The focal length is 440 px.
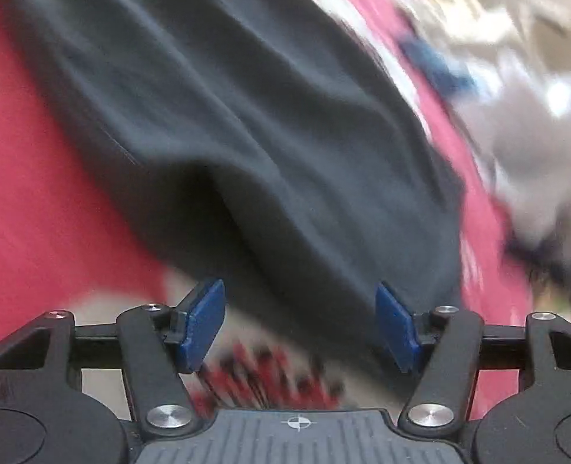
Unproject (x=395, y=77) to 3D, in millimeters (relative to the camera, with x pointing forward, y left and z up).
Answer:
(510, -137, 190)

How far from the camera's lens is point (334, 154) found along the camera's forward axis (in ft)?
0.954

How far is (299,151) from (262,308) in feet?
0.326

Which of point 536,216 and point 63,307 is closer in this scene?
point 63,307

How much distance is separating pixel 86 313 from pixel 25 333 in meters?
0.070

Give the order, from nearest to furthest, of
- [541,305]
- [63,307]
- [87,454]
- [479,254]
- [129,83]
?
[87,454]
[63,307]
[129,83]
[479,254]
[541,305]

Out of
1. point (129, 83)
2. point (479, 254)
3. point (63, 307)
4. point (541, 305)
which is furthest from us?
point (541, 305)

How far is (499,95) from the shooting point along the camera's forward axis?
580mm

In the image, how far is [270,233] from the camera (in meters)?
0.196

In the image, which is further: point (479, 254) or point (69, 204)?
point (479, 254)

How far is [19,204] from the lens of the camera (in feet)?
0.473

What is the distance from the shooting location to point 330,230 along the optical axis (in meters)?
0.250

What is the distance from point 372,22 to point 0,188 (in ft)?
1.760

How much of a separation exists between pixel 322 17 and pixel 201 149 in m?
0.227

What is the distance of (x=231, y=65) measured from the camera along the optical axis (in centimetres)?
24.5

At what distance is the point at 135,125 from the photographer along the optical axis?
17.6cm

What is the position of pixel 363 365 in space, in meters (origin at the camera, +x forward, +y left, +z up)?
(0.244, -0.044, -0.077)

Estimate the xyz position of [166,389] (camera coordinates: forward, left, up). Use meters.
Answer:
(0.071, 0.021, -0.028)

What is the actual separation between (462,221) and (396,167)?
0.418 feet

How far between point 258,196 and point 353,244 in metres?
0.094

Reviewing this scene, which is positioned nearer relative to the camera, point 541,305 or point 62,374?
point 62,374

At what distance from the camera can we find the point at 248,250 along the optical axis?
0.213 meters

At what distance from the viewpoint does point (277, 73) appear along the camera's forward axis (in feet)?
0.895
